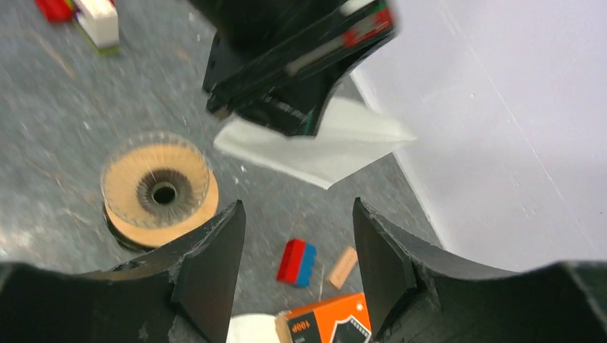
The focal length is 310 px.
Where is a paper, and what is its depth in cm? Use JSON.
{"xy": [317, 158], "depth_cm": 23.0}
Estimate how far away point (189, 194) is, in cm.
36.3
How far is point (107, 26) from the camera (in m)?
0.438
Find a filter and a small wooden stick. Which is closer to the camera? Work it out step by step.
Filter: pixel (159, 184), depth ≈ 35.8 cm
Small wooden stick: pixel (346, 262), depth ≈ 52.1 cm
Compare the depths: 35.8 < 52.1
Answer: filter
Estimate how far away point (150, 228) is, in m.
0.326
